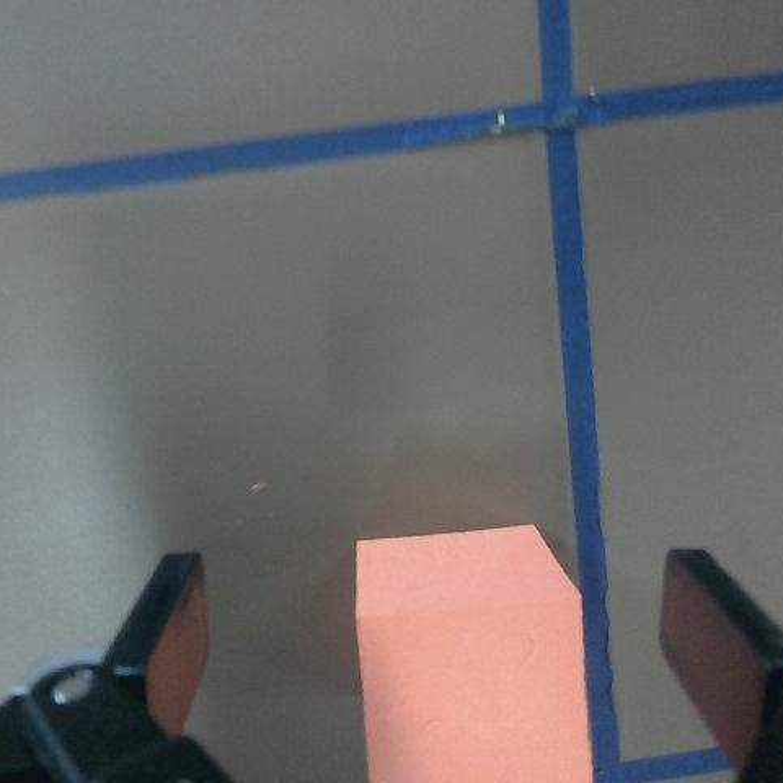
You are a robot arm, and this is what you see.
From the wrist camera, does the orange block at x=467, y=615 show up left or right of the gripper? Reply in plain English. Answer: Measured against the claw, the orange block at x=467, y=615 lies right.
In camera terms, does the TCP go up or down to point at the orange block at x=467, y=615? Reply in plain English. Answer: To point straight at the orange block at x=467, y=615, the robot's hand shifts in its camera picture down.
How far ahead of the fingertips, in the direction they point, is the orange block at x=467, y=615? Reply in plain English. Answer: Along the tool axis, the orange block at x=467, y=615 sits beyond the tool tip by 3.8 centimetres.
